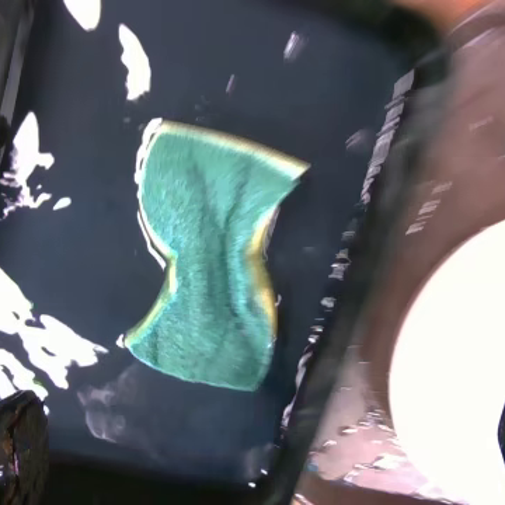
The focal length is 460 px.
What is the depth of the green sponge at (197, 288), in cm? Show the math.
Actual span: about 11.3 cm
Opposite edges: (181, 378), (226, 135)
Span in the image = sqrt((226 - 181)^2 + (378 - 135)^2) = 247 px
Depth = focal length * actual span / span in the image = 460 * 11.3 / 247 = 21.0 cm
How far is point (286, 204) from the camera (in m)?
0.23
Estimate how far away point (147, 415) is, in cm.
24.7
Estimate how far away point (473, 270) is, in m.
0.26
